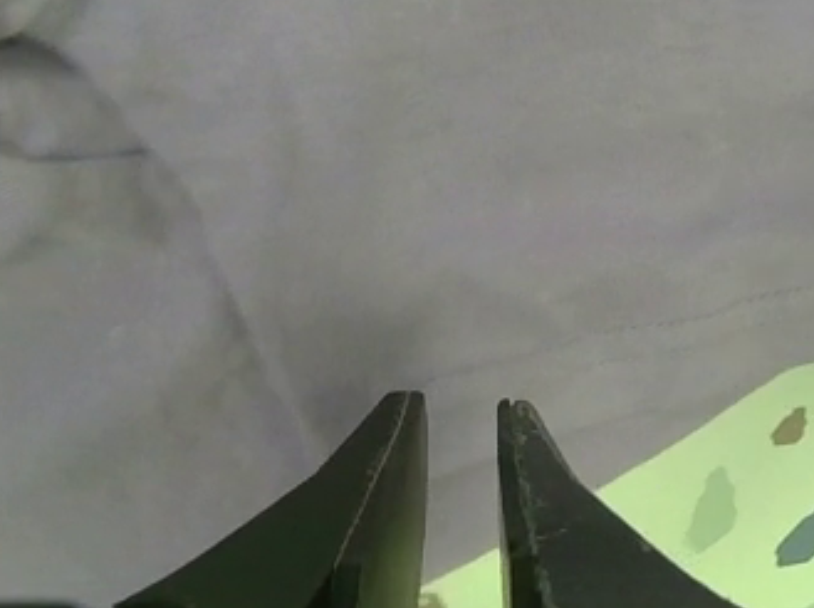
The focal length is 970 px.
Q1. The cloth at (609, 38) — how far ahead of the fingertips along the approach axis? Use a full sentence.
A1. The fingertips would draw level with the cloth after a forward move of 66 mm.

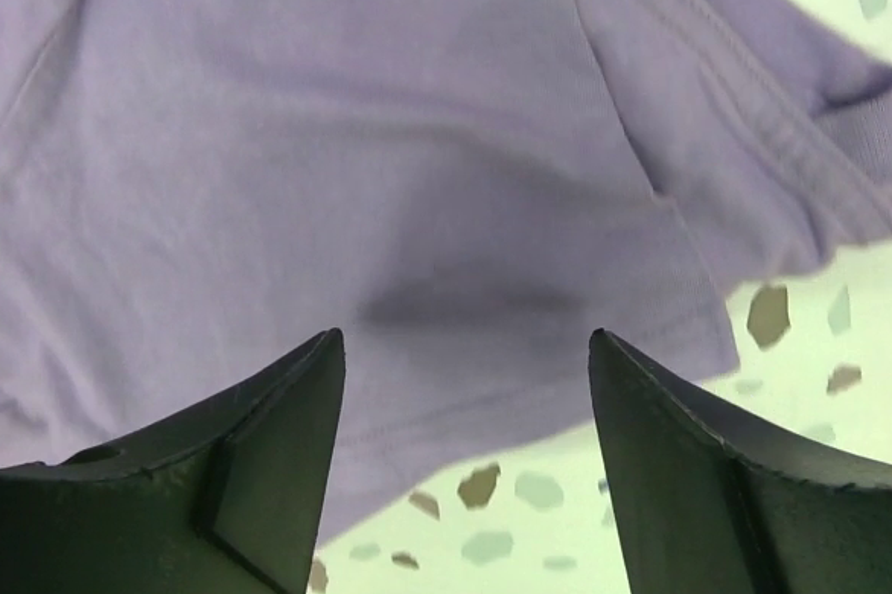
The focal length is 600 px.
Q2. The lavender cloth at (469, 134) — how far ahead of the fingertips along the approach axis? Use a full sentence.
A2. The fingertips would draw level with the lavender cloth after a forward move of 43 mm.

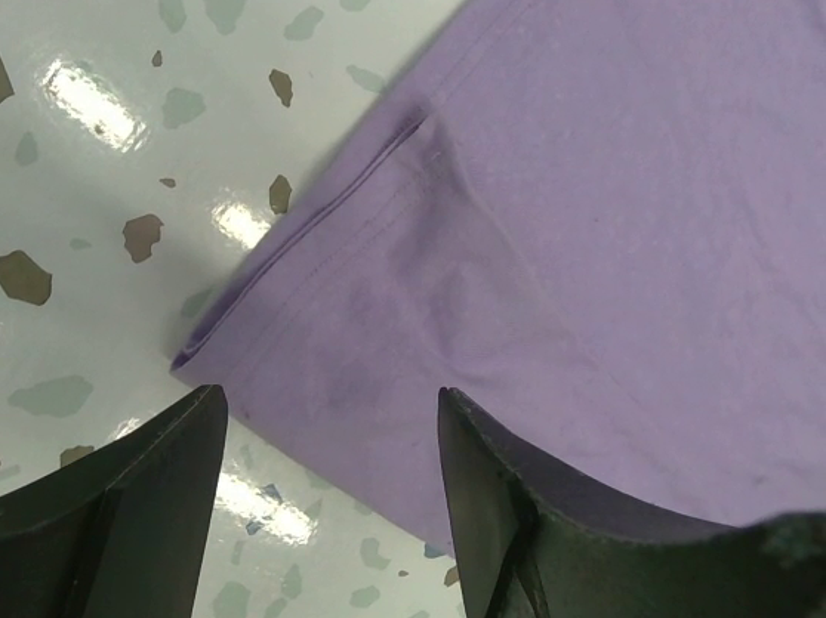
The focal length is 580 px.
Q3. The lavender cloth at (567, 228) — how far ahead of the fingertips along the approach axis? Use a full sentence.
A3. The fingertips would draw level with the lavender cloth after a forward move of 119 mm.

